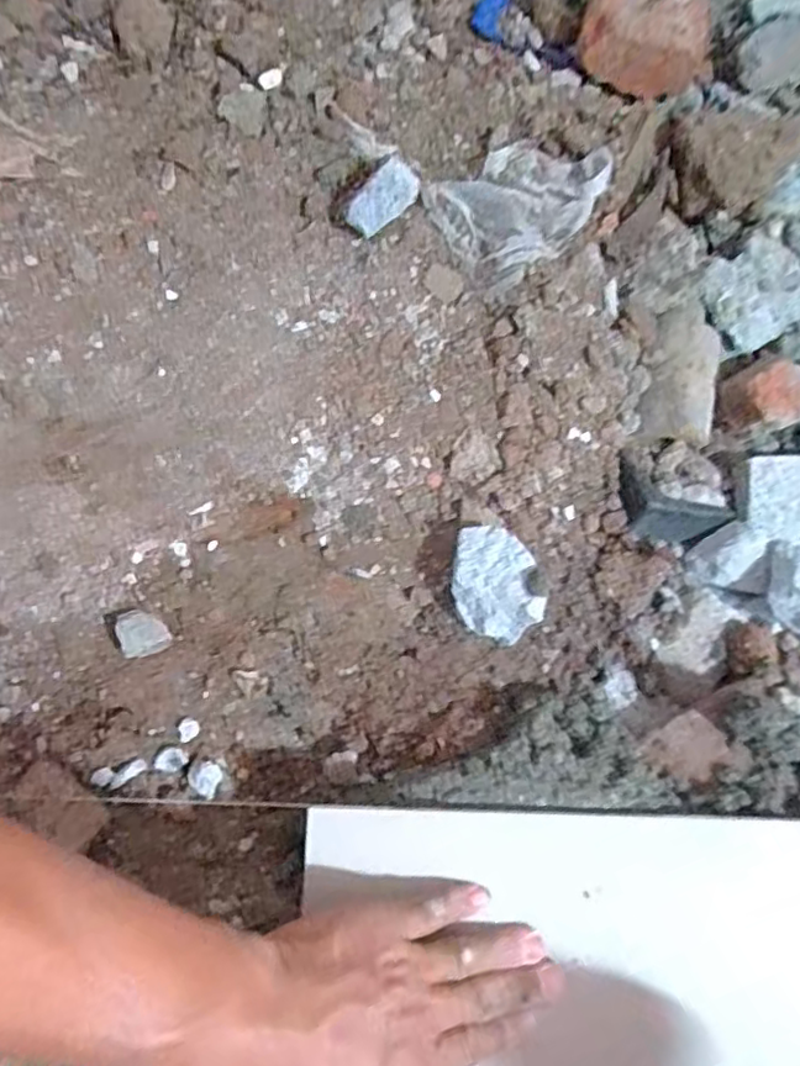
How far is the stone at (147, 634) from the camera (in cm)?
45.0
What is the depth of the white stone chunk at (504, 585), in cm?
45.7
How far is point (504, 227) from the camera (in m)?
0.490
